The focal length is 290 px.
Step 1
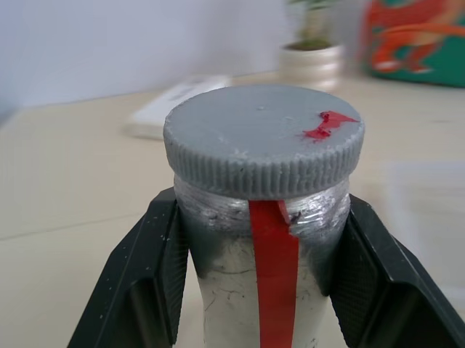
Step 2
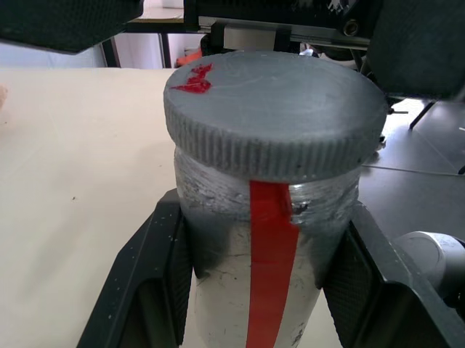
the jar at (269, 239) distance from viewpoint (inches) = 2.4
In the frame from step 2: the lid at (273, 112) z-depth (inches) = 2.3
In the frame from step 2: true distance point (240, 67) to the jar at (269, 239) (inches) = 1.7
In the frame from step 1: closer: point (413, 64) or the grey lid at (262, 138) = grey lid at (262, 138)
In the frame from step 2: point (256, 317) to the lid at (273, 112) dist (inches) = 2.2
